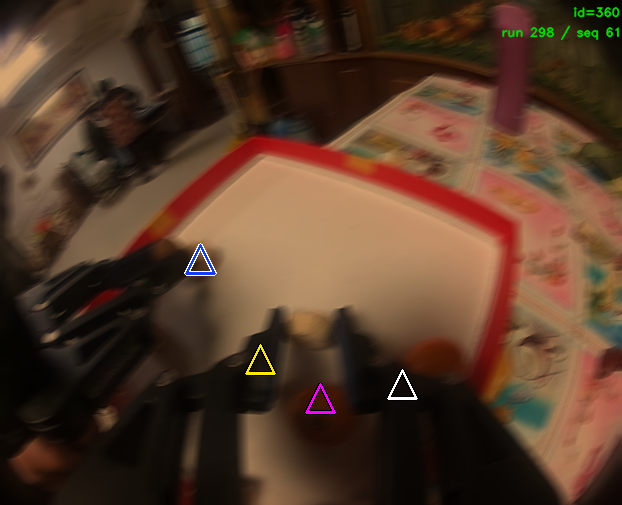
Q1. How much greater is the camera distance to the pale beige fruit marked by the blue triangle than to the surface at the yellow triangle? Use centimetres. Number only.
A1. 8.2

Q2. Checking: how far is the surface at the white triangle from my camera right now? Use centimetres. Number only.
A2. 6.5

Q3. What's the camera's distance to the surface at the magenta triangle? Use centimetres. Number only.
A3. 9.1

